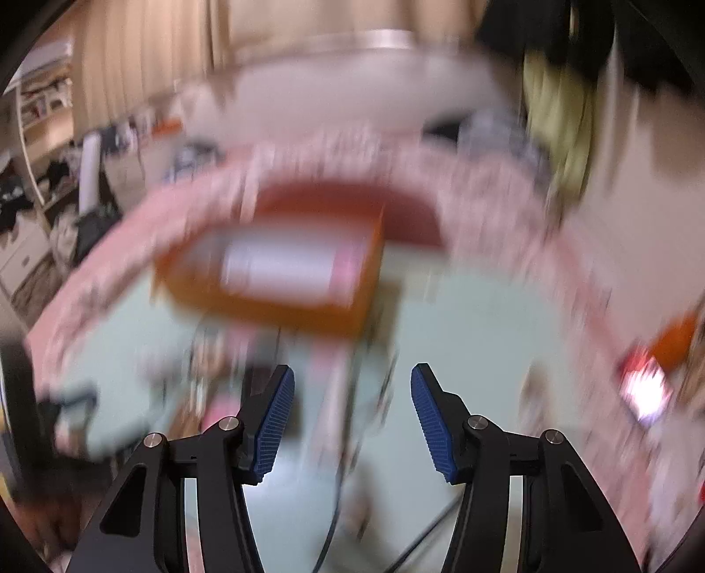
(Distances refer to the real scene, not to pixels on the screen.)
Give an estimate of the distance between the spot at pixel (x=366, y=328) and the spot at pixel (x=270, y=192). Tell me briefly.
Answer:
The distance is about 26.7cm.
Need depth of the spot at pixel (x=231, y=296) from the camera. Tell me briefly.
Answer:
Somewhere near 23.3cm.
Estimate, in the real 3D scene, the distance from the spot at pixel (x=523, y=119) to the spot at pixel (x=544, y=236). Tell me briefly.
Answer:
It's about 66.7cm.
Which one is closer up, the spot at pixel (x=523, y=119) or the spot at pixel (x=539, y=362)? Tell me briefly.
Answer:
The nearer one is the spot at pixel (x=539, y=362).
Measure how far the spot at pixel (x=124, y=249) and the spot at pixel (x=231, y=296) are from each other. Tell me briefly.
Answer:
I get 84.1cm.
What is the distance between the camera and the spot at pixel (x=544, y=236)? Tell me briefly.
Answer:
The spot at pixel (x=544, y=236) sits about 60.5cm away.
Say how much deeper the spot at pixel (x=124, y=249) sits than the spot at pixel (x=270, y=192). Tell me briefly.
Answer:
The spot at pixel (x=124, y=249) is 31.0cm farther back.
